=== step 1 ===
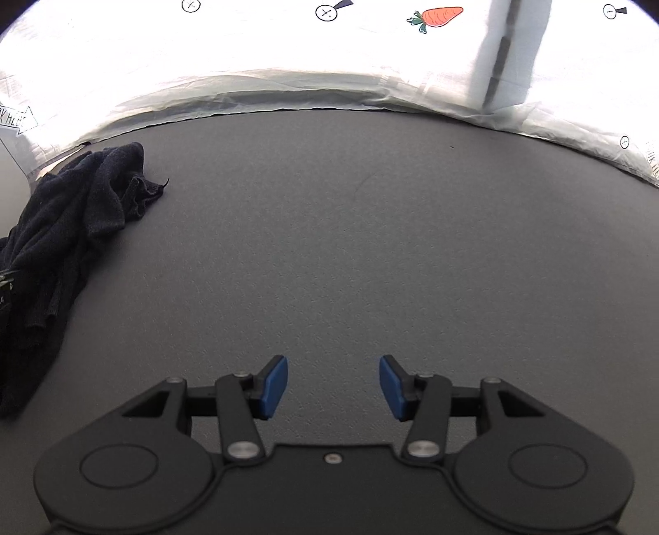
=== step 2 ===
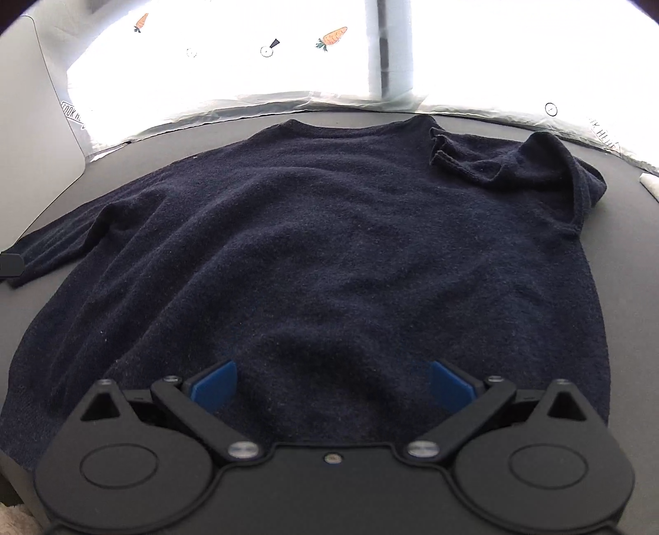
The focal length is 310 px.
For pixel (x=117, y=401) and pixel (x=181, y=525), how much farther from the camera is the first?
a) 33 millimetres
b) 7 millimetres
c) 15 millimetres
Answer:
a
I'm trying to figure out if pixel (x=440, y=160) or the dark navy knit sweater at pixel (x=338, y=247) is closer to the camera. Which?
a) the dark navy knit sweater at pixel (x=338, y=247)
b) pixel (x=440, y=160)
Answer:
a
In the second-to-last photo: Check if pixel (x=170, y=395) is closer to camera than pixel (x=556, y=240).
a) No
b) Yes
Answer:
b
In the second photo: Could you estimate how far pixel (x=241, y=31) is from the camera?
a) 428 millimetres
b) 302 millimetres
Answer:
a
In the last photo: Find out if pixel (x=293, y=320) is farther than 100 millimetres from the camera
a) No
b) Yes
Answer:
b
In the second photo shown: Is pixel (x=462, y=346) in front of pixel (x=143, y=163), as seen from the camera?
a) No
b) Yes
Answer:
b
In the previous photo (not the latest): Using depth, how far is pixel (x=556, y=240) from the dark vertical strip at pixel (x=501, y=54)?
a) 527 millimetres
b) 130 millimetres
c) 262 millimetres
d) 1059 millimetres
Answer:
c
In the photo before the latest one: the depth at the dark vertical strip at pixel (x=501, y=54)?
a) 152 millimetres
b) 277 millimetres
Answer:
b
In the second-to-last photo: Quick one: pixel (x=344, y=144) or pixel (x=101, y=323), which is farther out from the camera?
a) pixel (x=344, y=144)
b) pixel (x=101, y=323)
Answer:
a
